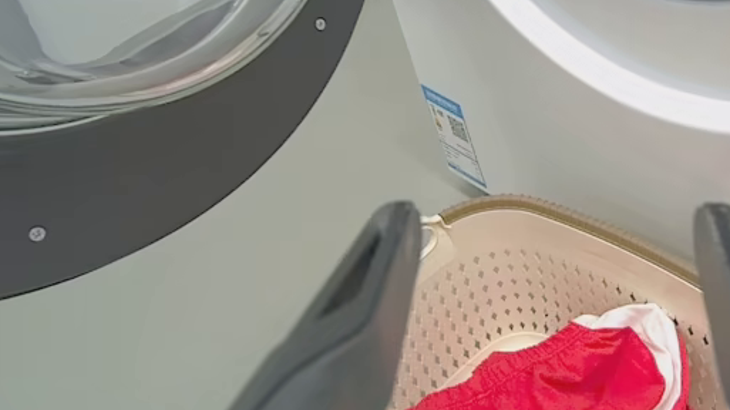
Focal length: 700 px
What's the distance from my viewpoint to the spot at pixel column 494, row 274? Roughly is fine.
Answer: around 56 cm
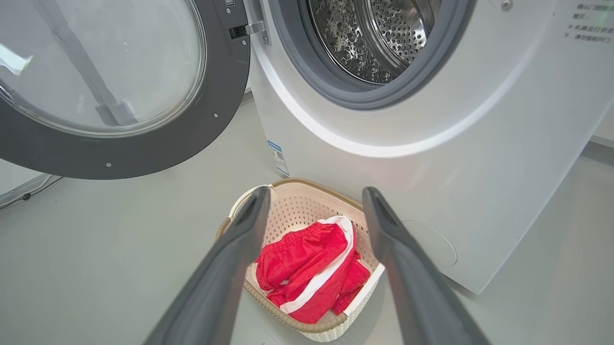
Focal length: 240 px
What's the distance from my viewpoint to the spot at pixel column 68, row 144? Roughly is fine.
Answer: around 34 cm
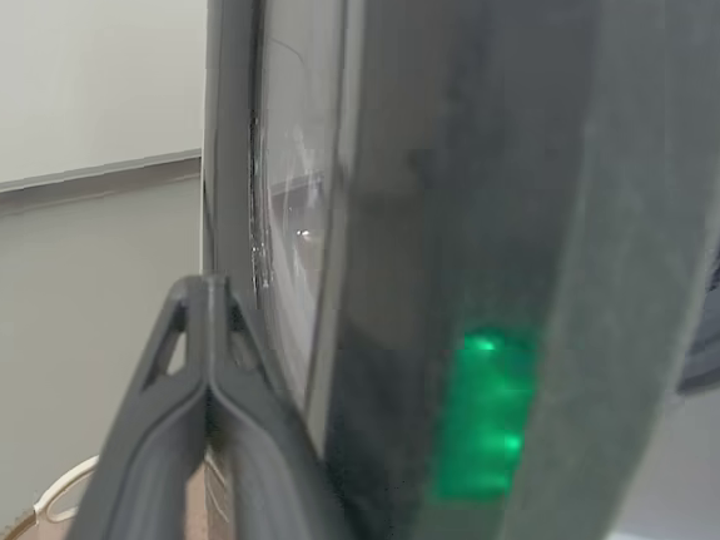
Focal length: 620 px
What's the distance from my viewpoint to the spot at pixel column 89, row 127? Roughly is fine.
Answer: around 102 cm
